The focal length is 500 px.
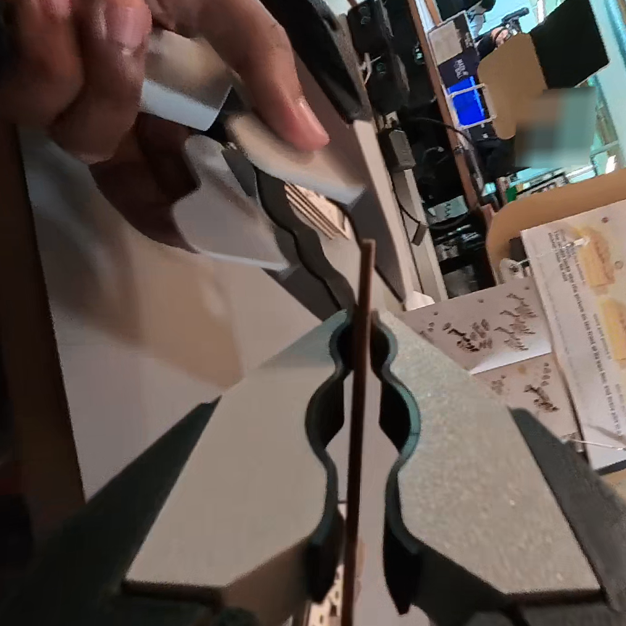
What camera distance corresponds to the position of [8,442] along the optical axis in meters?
0.307

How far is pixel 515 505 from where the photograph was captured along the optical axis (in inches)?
2.74

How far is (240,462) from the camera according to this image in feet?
0.270

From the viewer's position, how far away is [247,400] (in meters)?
0.097

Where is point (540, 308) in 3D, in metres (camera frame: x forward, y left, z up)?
(0.515, -0.250, 0.002)

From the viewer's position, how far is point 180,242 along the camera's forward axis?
21.0cm

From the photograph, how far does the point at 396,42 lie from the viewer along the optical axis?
0.831m

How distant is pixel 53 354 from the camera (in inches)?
7.82

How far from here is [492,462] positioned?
78 mm

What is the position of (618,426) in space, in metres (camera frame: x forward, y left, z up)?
(0.514, -0.348, -0.131)

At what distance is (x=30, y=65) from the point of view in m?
0.156
